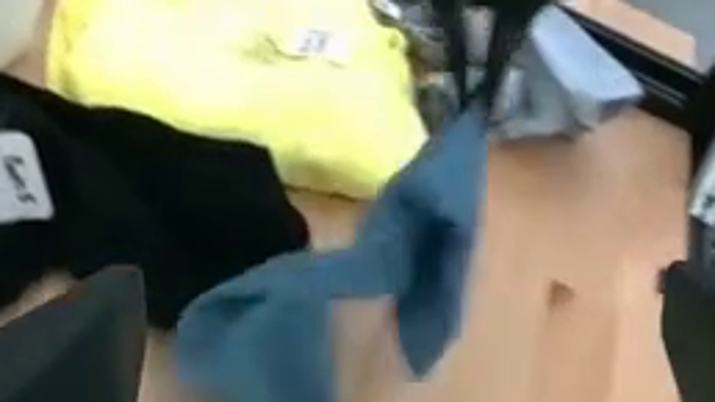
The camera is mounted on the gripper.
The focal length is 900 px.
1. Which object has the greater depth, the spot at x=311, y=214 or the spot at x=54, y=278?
spot at x=311, y=214
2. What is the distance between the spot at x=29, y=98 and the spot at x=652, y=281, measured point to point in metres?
0.430
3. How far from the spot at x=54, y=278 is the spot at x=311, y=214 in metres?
0.164
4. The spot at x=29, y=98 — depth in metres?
0.452
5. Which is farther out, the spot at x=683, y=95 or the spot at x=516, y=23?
spot at x=683, y=95
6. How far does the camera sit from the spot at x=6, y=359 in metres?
0.078
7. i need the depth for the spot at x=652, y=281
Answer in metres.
0.636
